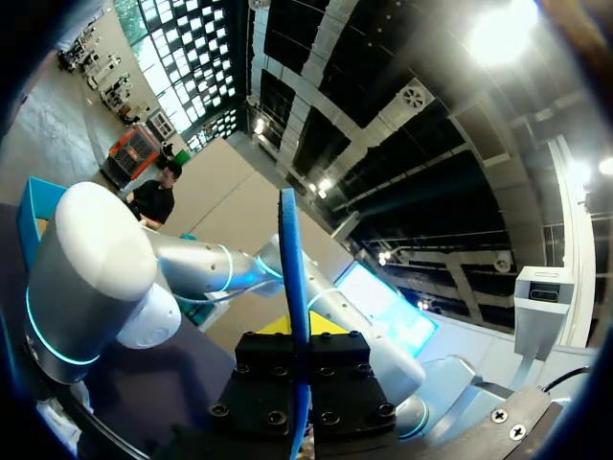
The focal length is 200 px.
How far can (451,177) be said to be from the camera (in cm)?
361.2

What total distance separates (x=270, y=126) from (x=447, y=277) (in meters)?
8.592

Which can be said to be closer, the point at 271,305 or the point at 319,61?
the point at 271,305

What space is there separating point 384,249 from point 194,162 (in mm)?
7318

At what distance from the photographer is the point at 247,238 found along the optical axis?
2.179 m

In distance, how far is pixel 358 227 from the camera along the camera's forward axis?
7.949 m

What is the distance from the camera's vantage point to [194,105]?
5.273 m

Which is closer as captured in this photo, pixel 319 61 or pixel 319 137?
pixel 319 61

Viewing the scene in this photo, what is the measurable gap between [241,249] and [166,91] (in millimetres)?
6131

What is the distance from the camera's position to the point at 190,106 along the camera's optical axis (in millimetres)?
5144

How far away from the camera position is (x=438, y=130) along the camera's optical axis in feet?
10.215

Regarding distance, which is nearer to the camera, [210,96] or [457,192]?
[457,192]

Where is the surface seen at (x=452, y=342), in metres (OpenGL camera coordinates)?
(1.874, -1.364, -1.782)

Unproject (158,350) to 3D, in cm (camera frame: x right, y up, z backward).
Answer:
(-49.2, -38.8, -46.5)

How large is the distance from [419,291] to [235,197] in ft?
27.204

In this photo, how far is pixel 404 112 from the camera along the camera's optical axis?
3.314 meters

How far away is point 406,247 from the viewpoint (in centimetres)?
657.3

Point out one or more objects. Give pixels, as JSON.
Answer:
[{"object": "insole", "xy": [289, 249]}]
